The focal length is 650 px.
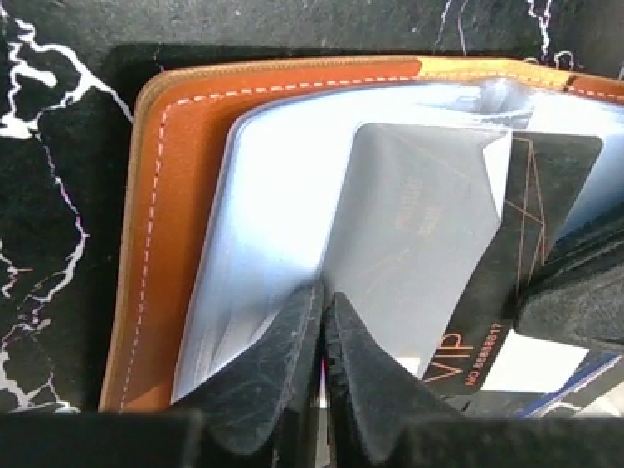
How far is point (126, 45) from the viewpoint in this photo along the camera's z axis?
3.66 inches

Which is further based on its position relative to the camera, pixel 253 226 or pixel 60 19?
pixel 253 226

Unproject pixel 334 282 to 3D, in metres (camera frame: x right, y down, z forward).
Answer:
(0.005, 0.011, 0.148)

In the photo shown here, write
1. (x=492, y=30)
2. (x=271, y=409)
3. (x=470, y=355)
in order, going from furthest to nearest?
(x=470, y=355) > (x=492, y=30) > (x=271, y=409)

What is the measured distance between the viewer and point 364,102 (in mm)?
118

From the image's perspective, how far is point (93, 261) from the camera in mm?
115

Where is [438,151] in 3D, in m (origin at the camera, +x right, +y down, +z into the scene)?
(0.026, -0.017, 0.133)

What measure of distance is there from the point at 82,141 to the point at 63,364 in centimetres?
5.0

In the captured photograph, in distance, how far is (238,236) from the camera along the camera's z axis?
0.396ft

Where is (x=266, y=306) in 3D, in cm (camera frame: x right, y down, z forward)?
(-1.0, 1.5, 14.0)

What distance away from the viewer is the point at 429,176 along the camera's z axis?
5.35 inches

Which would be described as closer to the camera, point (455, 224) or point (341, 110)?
point (341, 110)

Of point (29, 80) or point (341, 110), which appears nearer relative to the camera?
point (29, 80)

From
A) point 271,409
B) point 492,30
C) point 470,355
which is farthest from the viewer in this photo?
point 470,355

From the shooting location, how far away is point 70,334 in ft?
0.40

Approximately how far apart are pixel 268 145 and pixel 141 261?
0.03 metres

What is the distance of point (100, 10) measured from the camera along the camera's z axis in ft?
0.29

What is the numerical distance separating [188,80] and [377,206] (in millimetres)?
54

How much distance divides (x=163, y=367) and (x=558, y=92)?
0.10m

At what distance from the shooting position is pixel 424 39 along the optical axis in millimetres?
125

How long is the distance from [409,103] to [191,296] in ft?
0.18

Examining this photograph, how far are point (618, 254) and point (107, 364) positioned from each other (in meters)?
0.11

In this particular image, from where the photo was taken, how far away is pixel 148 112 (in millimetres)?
96
